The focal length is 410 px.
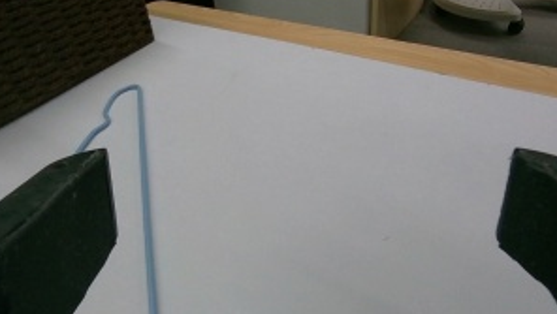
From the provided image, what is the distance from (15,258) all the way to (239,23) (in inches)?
23.46

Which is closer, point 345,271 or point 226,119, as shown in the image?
point 345,271

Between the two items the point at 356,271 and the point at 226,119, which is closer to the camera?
the point at 356,271

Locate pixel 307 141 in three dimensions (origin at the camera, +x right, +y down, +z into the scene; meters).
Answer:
(0.025, -0.013, 0.359)

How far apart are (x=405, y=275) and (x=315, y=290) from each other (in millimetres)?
55

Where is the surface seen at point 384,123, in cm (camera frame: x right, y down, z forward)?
(9.5, -3.1, 36.7)

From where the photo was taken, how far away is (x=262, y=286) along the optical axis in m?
0.257

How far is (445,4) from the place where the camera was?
5.695ft

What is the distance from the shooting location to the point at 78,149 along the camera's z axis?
38.5cm

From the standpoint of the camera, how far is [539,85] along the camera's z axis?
40.7 centimetres

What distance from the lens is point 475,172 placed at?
31.2cm

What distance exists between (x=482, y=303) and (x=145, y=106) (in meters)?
0.351

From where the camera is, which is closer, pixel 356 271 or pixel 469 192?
pixel 356 271

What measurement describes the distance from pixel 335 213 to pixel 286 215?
0.035 meters

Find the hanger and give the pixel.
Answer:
(143, 194)

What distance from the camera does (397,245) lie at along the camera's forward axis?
26.9 centimetres

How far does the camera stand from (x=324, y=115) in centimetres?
38.5

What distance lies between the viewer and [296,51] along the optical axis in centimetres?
49.1
